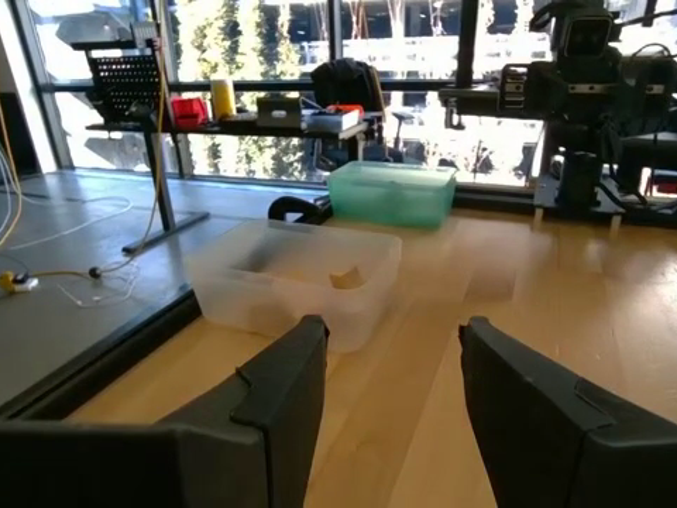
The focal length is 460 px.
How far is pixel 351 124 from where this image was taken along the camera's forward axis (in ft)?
7.177

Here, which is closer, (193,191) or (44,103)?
(193,191)

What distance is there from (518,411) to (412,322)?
37.6 cm

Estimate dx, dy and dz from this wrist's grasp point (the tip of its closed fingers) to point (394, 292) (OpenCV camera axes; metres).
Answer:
(0.048, 0.022, 0.393)

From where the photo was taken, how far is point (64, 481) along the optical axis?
0.037 m

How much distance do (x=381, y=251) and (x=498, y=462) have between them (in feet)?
1.312

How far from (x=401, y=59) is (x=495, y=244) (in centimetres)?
291.2

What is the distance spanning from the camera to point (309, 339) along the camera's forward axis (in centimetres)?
8.9

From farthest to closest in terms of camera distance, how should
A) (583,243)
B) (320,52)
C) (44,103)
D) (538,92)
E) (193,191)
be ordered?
1. (44,103)
2. (193,191)
3. (320,52)
4. (583,243)
5. (538,92)

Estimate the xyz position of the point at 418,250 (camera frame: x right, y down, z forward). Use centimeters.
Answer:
(10.7, -0.5, 60.8)

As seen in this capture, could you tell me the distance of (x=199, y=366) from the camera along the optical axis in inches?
15.32

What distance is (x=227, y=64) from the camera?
370.7cm

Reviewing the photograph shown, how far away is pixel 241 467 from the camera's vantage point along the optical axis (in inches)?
2.02

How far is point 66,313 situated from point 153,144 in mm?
1062

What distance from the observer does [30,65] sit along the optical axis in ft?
14.834

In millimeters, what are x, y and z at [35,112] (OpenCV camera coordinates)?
(-3056, -1432, 4684)

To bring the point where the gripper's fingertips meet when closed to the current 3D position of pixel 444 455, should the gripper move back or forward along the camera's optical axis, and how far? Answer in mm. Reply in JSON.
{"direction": "forward", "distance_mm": 184}

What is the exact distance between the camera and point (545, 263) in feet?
1.820

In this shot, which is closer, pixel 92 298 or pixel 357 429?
pixel 357 429

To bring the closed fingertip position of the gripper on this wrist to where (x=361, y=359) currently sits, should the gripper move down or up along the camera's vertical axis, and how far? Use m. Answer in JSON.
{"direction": "down", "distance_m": 0.070}

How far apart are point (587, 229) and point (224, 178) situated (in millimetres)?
4057

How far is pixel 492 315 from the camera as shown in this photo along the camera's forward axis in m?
0.448

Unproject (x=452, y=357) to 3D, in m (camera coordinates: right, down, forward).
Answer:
(0.098, 0.089, 0.390)

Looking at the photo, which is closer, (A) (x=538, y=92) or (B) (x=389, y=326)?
(B) (x=389, y=326)

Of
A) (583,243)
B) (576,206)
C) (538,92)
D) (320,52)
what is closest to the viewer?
(538,92)

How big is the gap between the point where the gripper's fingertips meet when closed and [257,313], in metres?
0.320

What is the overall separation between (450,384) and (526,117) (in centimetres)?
35.9
